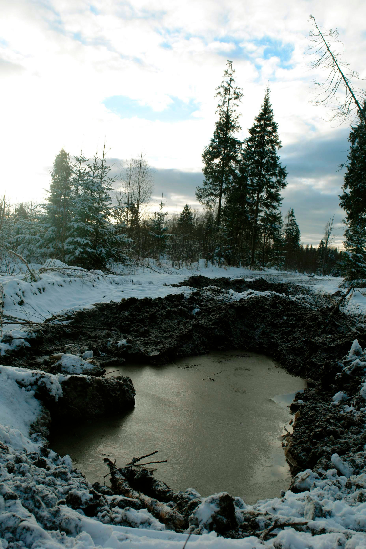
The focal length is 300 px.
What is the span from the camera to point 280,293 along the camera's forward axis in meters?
8.59

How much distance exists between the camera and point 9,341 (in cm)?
393

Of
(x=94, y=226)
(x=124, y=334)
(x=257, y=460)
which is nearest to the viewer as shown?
(x=257, y=460)

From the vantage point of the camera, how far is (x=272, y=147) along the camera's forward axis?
76.1 feet

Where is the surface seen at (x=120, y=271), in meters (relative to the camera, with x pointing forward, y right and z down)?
(12.25, -2.53, -0.13)

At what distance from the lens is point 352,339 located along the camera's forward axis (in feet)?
14.9

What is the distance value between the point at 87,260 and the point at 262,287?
7002mm

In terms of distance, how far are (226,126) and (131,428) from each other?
910 inches

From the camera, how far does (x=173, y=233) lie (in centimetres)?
2598

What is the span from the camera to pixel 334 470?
80.6 inches

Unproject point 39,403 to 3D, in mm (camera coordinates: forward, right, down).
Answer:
(2736, -1303, 1166)

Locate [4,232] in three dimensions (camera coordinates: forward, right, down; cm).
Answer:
(1866, -1104, -260)

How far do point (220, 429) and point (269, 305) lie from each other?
4450 mm

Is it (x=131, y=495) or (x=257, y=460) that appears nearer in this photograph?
(x=131, y=495)

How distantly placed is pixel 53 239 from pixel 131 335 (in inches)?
311

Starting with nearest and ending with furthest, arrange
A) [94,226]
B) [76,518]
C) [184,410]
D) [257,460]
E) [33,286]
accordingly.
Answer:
[76,518] → [257,460] → [184,410] → [33,286] → [94,226]

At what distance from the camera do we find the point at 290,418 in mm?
3279

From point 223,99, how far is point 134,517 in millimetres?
25263

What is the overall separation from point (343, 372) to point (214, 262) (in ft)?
59.5

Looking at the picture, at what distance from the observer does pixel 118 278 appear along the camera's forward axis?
9508mm

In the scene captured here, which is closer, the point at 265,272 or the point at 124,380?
the point at 124,380

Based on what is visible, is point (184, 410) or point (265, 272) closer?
point (184, 410)

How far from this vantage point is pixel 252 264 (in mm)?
23734
